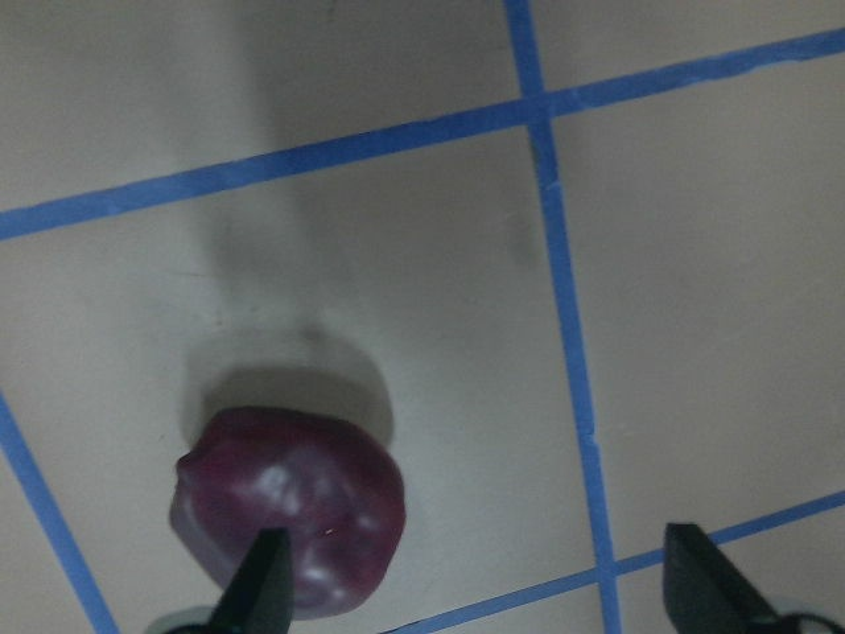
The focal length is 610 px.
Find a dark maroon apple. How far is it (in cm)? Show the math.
Location: (266, 468)
Endpoints: (181, 459), (394, 551)
Apparent size = √((394 - 181)² + (551 - 459)²) = 232 px
True size ≈ 9.2 cm
Distance = focal length × true size / apparent size = 610 × 9.2 / 232 = 24.2 cm
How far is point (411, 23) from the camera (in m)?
0.220
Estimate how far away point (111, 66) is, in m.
0.211
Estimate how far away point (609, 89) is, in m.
0.237
